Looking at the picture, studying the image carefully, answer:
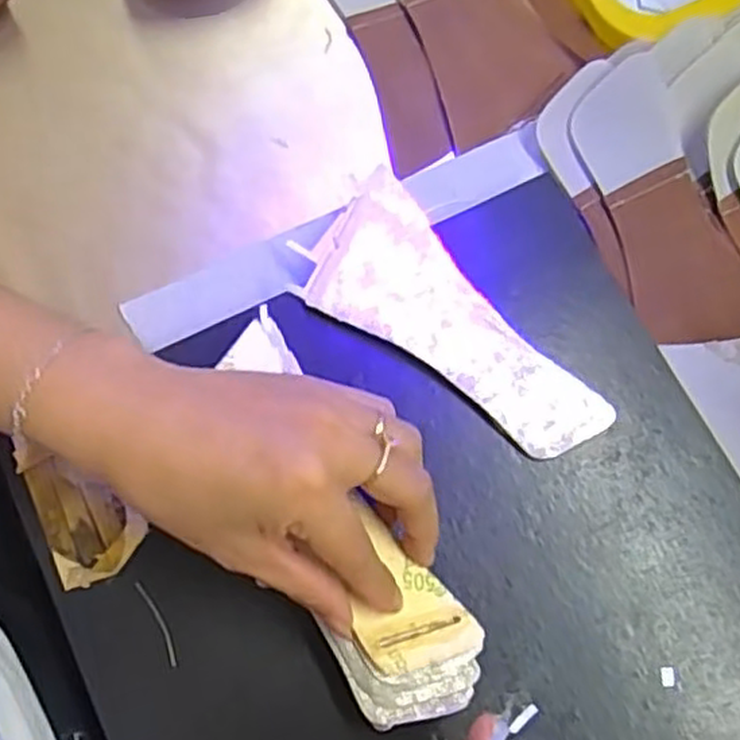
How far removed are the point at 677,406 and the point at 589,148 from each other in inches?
5.82

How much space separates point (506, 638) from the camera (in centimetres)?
35.7

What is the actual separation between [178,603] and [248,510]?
11.0 cm

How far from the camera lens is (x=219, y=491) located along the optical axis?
0.919 ft

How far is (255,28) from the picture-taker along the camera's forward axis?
46.6cm

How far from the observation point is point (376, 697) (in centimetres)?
32.8

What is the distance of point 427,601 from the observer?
13.03 inches

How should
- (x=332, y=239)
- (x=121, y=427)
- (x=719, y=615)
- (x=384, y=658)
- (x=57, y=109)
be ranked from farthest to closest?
1. (x=57, y=109)
2. (x=332, y=239)
3. (x=719, y=615)
4. (x=384, y=658)
5. (x=121, y=427)

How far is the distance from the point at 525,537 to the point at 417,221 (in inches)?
6.50

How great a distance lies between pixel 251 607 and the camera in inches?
14.45

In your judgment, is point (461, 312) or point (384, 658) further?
point (461, 312)

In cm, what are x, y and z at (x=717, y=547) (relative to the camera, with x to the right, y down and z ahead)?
(16.1, 8.2, 36.7)

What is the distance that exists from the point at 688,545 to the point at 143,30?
404 millimetres

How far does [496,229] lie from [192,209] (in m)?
0.16

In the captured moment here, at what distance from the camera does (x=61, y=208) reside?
43.5 cm

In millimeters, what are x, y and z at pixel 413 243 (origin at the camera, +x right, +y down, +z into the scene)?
(22, -64, 401)

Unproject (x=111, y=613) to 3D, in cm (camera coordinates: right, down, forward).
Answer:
(-11.4, 10.8, 36.3)

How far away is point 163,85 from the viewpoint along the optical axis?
0.46 m

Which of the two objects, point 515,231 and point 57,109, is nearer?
point 515,231

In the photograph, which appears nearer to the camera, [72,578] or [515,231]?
[72,578]

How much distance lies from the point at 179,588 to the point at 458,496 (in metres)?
0.13

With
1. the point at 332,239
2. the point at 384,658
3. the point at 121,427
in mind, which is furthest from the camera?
the point at 332,239

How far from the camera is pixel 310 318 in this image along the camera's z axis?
0.39 meters
